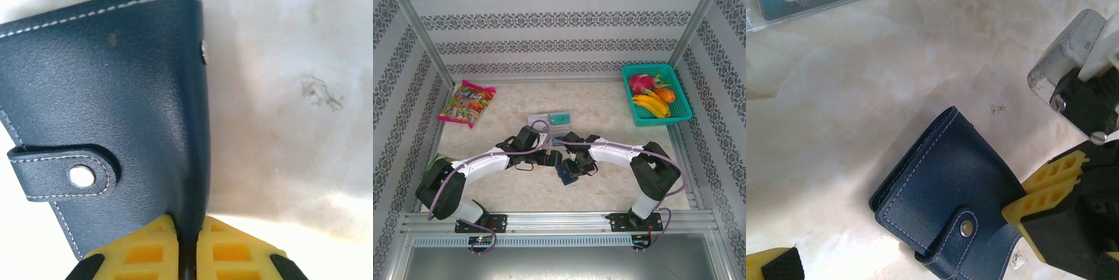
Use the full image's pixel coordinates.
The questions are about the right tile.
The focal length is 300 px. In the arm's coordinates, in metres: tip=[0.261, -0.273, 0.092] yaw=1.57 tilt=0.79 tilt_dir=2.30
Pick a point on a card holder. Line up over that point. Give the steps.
Card holder: at (939, 199)
Where the gripper would land: (857, 225)
Gap right in the image: about 0.040 m
Gap up in the image: about 0.013 m
Image right, in the arm's axes = (cos(yaw), sin(yaw)) = (cos(1.57), sin(1.57)) = (0.001, 1.000)
Image up, in the arm's axes = (-sin(yaw), cos(yaw)) = (-1.000, 0.001)
Move = gap right * image right + gap up * image up = 0.040 * (0.001, 1.000) + 0.013 * (-1.000, 0.001) = (-0.013, 0.040) m
New position = tip + move = (0.261, -0.273) + (-0.013, 0.040) = (0.248, -0.233) m
Length of the move = sqrt((-0.013)^2 + 0.040^2) = 0.042 m
Lined up to begin with (within 0.02 m)? 0.042 >= 0.02, so no
